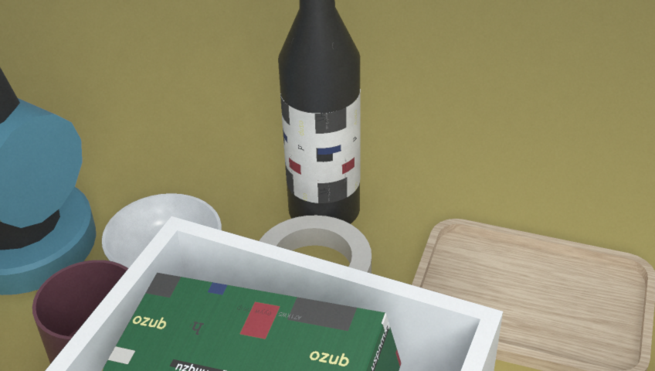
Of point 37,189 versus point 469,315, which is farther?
point 37,189

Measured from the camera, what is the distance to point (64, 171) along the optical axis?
0.833m

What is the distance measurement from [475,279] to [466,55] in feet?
1.330

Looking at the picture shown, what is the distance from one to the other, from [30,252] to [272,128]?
0.324 m

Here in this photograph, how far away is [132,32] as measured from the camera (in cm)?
122.6

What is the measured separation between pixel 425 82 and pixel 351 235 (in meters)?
0.318

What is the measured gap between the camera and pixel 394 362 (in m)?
0.575

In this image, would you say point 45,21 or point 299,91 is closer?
point 299,91

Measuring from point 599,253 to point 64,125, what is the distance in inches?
20.49

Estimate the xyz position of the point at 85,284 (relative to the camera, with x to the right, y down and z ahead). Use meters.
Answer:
(-0.216, 0.089, 0.794)

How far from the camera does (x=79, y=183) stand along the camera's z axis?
3.224 ft

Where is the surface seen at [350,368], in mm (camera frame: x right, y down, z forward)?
(14, 108, 528)

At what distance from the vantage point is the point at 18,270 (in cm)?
83.7

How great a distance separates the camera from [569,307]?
825 mm

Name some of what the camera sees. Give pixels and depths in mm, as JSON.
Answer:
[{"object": "tray", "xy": [547, 295], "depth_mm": 837}]

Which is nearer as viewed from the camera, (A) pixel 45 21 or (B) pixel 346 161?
(B) pixel 346 161

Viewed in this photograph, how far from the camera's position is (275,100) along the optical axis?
3.591 feet

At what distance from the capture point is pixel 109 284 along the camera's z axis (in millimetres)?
797
